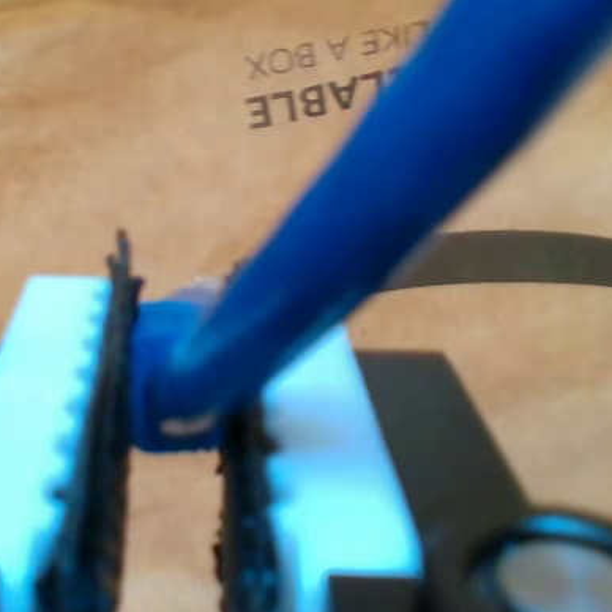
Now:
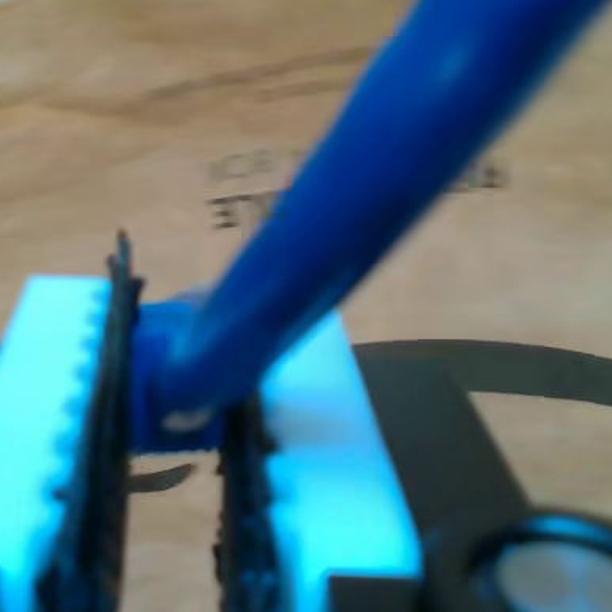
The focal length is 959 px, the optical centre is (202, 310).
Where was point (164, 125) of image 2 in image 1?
[212, 18]
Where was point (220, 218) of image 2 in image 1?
[256, 117]
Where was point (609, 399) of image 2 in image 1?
out of view
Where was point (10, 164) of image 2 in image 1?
[52, 65]
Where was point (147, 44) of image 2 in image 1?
out of view
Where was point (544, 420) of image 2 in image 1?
[556, 307]
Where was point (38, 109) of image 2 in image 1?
[86, 5]
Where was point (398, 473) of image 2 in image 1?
on the gripper
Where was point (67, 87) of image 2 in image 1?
out of view
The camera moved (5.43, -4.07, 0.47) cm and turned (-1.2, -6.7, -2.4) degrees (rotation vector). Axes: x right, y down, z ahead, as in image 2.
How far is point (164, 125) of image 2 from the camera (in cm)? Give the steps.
Same point in image 1: (212, 18)
Lens distortion: small
Corrected for the turn = (212, 18) rotated by (1.2, 6.7, 2.4) degrees = (338, -4)
Parallax in x = 338 − 164 = 174 px
Pixels from centre = 338 − 202 = 136 px
Depth = (focal length × move right − pixels from centre × move ahead) / parallax = (959 × 5.43 − 136 × 0.47) / 174 = (5207.37 − 63.92) / 174 = 5143.45 / 174 = 29.6 cm
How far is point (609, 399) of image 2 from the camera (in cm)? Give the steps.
Same point in image 1: out of view, so can't triangulate
Depth by eye ≈ 32.9 cm
